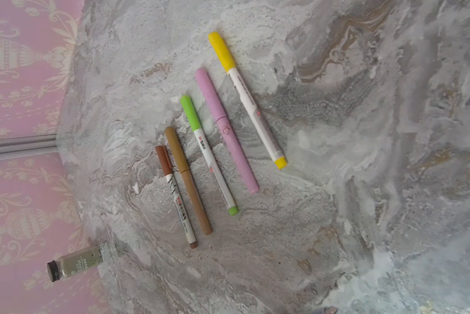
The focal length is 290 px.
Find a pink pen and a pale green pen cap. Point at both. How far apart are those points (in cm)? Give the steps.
Pink pen: at (203, 79), depth ~ 31.1 cm
Pale green pen cap: at (188, 107), depth ~ 34.2 cm
Gap across the image ~ 2.9 cm
Depth gap = 34.2 - 31.1 = 3.1 cm
Total distance = sqrt(gap across the image**2 + depth gap**2) = sqrt(2.9**2 + 3.1**2) = 4.2 cm
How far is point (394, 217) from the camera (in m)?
0.207
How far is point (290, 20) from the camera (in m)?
0.238
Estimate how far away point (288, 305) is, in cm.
29.6
